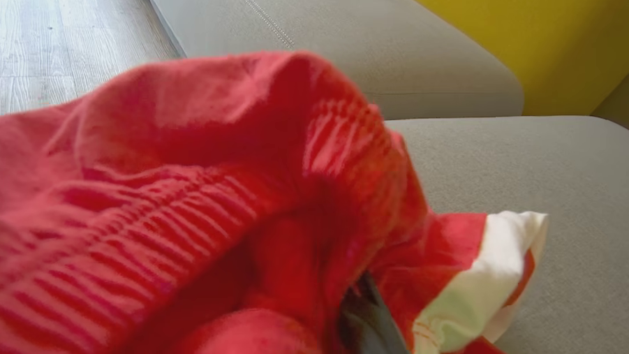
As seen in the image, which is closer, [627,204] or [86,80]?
[627,204]

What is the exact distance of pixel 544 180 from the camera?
1.133 ft

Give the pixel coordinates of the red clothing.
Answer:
(163,226)

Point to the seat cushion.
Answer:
[623, 241]

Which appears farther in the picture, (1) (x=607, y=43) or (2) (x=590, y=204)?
(1) (x=607, y=43)

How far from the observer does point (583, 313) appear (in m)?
0.222

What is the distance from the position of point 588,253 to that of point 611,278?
2.4 cm

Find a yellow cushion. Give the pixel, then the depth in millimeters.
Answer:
(512, 11), 732 millimeters

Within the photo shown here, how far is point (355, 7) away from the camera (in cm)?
65.3

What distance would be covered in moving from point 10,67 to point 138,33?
0.377 m

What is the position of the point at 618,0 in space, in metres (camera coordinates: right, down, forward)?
(0.529, -0.309, 0.596)

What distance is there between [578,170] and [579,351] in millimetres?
261

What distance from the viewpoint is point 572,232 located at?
289 millimetres

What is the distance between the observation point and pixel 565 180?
360 millimetres

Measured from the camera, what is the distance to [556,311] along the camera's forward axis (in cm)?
21.6

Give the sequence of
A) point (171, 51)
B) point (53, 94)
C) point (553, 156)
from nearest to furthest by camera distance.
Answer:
1. point (553, 156)
2. point (53, 94)
3. point (171, 51)

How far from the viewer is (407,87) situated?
1.691 feet

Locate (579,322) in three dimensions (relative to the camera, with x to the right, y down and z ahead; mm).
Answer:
(173, 95, 215)

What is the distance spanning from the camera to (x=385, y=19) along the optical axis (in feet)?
2.117

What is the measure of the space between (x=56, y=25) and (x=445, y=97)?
3.626ft
